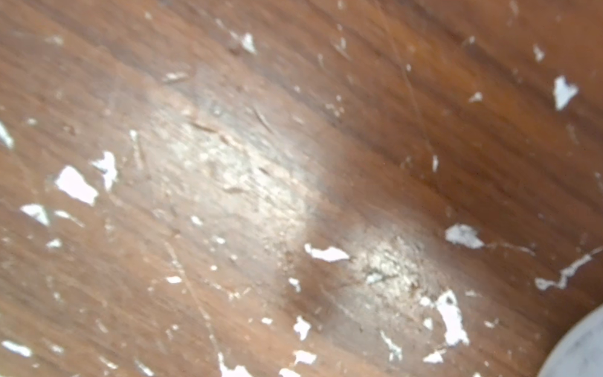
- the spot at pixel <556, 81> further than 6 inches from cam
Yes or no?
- No.
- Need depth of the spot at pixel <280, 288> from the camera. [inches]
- Approximately 4.4 inches.
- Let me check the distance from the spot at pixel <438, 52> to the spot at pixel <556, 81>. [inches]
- Straight line: 1.0 inches.
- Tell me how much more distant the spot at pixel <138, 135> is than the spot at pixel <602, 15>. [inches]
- Approximately 1.4 inches.
